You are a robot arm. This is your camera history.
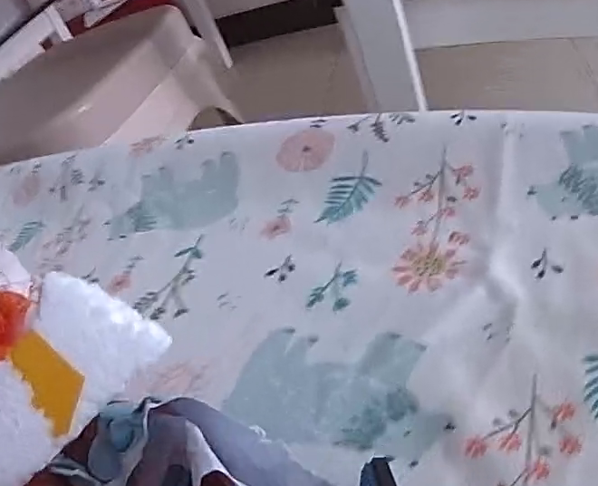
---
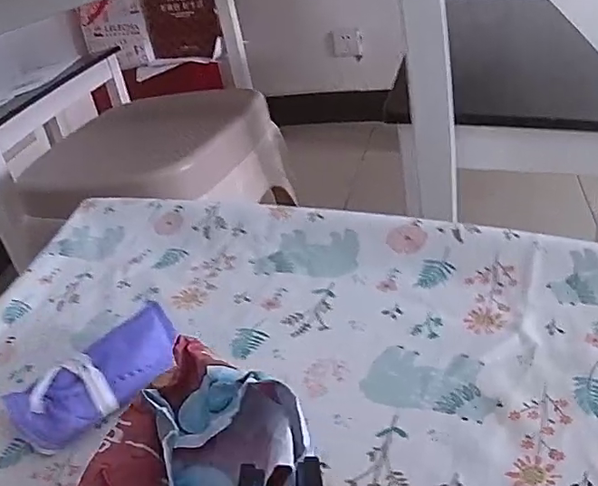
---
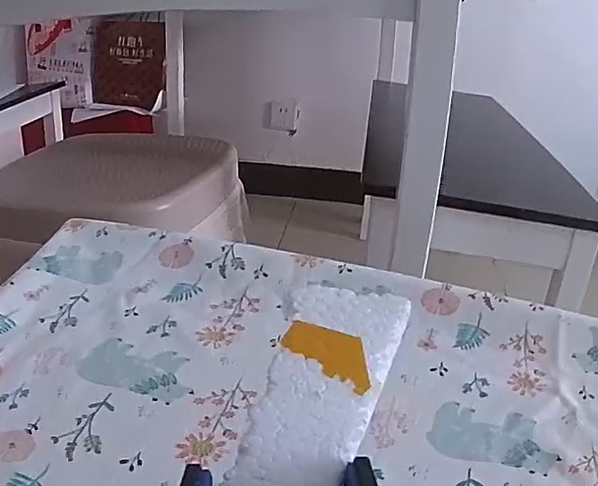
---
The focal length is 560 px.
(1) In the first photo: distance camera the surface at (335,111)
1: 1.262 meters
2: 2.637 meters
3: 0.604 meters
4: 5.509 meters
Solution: 1
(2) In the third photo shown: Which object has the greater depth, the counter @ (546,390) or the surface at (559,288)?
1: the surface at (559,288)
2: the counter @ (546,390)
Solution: 1
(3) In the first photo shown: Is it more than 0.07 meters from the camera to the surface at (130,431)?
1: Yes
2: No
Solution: 1
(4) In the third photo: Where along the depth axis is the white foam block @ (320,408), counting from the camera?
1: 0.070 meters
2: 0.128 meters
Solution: 2
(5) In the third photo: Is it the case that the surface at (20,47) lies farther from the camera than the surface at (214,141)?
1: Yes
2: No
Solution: 1
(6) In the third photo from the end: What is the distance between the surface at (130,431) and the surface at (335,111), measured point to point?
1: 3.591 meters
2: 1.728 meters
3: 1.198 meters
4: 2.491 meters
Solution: 3
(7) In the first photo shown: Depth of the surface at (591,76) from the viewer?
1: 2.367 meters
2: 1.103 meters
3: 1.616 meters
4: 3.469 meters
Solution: 2
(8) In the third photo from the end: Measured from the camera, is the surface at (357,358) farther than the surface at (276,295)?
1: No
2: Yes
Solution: 1
